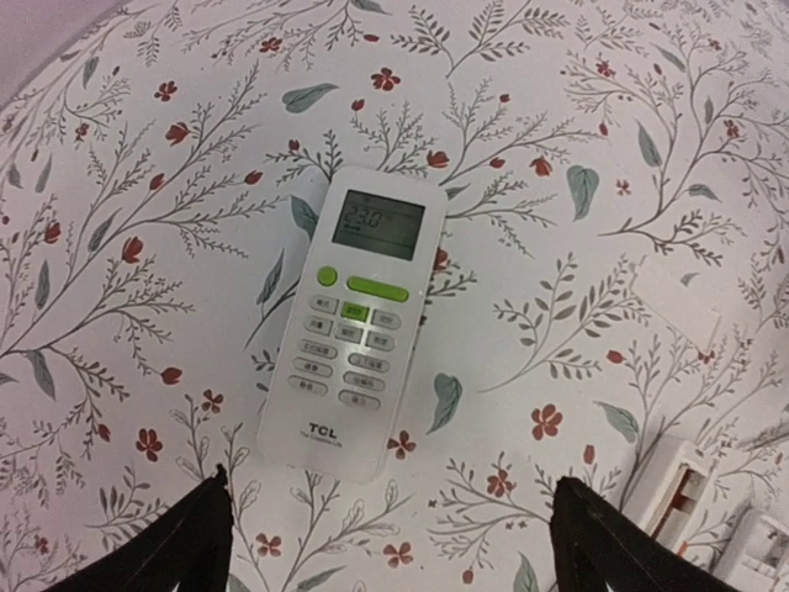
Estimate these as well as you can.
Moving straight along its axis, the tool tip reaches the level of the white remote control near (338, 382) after 7.6 centimetres.
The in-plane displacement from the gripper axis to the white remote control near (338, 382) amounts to 2.3 centimetres to the left and 2.2 centimetres down.
